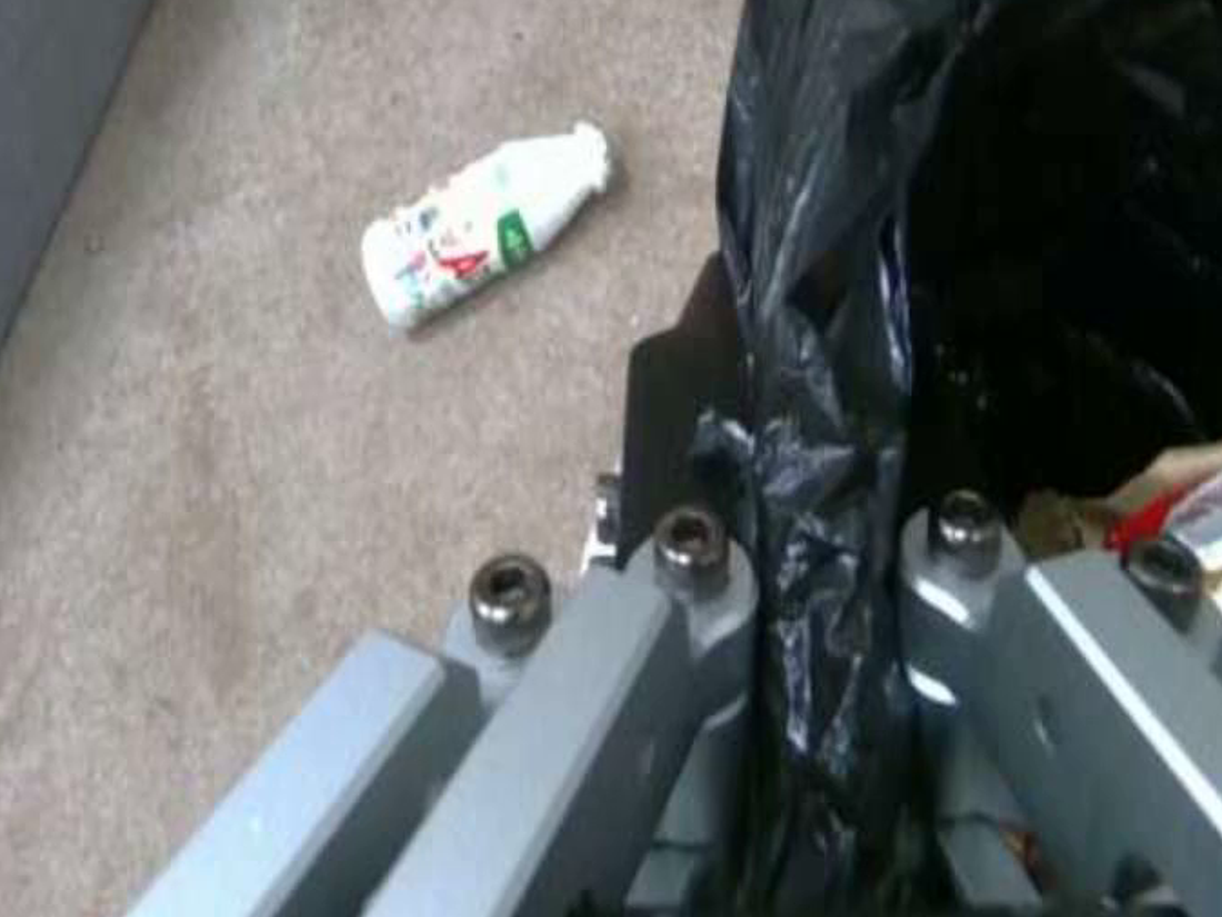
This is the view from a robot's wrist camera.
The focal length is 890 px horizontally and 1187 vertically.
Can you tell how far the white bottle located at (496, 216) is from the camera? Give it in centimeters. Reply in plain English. Seen from the camera, the white bottle located at (496, 216) lies at a depth of 49.5 centimeters.
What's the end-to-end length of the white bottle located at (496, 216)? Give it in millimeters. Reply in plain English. Lengthwise, the white bottle located at (496, 216) comes in at around 145 millimeters.
